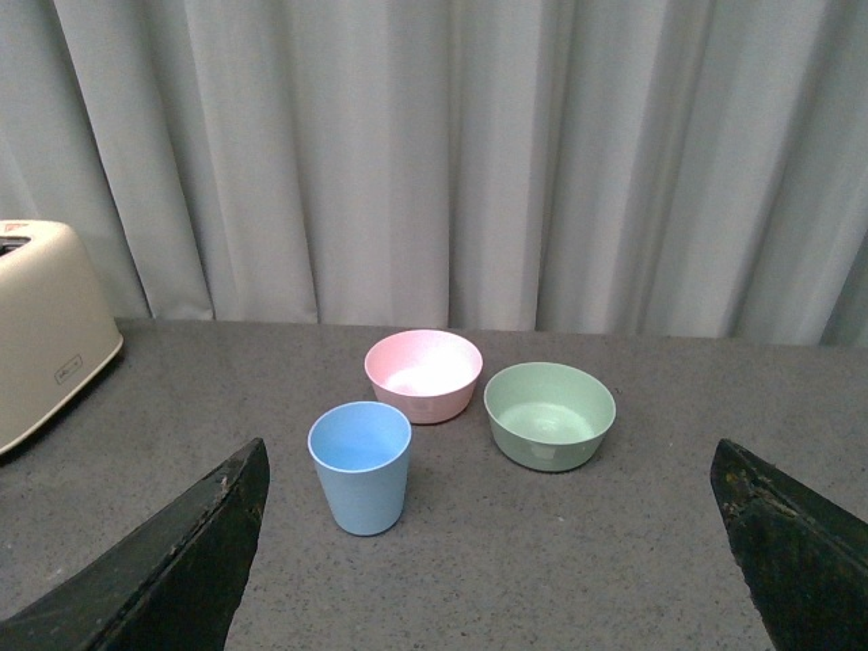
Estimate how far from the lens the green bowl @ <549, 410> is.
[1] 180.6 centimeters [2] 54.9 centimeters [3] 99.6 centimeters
[2]
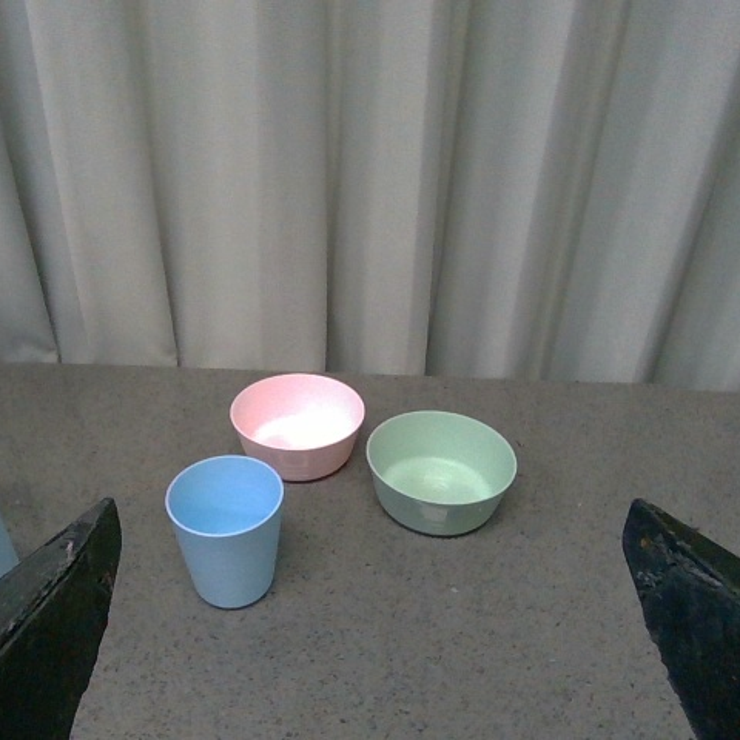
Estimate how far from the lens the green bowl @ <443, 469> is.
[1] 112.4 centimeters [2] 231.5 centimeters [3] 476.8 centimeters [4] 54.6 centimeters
[4]
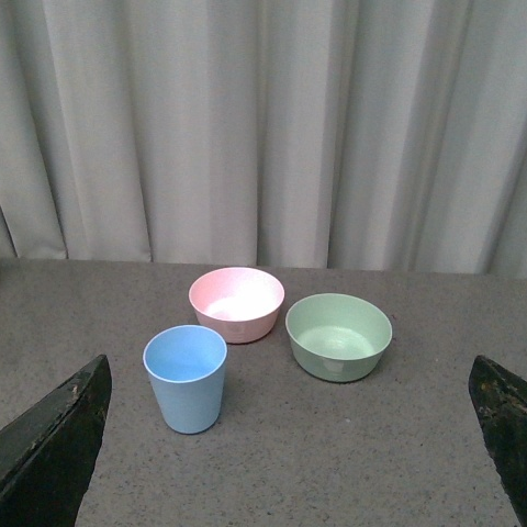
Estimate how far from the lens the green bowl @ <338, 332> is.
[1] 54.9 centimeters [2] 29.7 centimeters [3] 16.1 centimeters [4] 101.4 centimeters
[1]
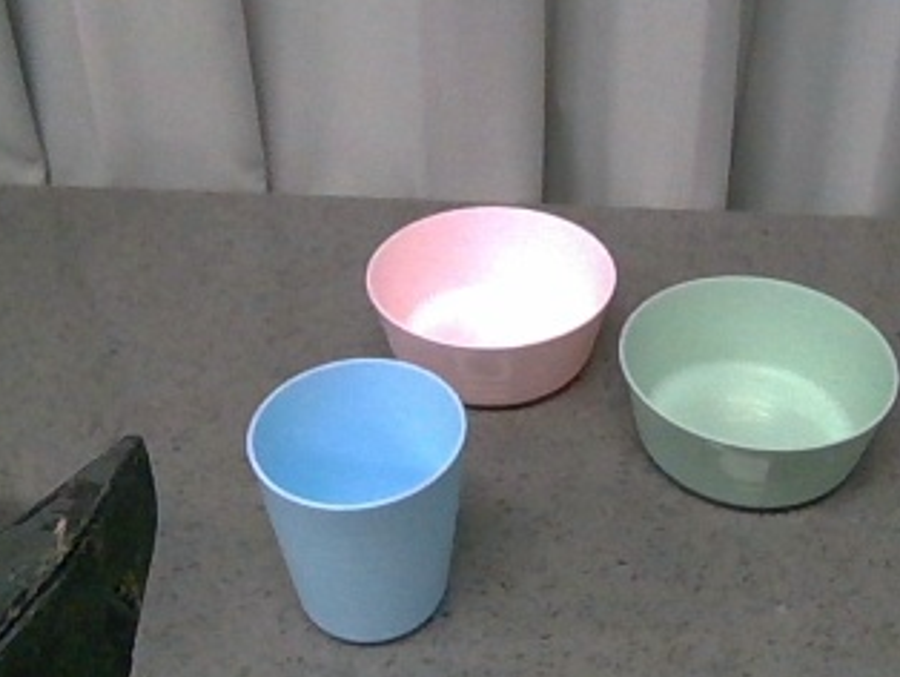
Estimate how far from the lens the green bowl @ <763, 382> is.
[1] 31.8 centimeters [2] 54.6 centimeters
[2]
